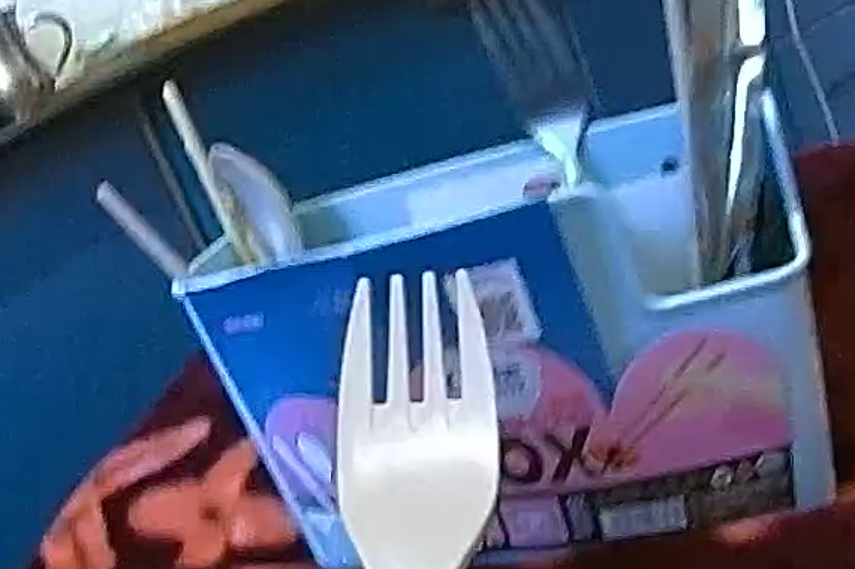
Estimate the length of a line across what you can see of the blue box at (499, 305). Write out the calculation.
Actual size ≈ 13.0 cm
Endpoints: (470, 154), (546, 548)
Size in the image = √((546 − 470)² + (548 − 154)²) = 401 px
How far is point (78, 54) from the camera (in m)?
1.06
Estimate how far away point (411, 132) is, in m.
0.83
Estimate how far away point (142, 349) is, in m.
0.72
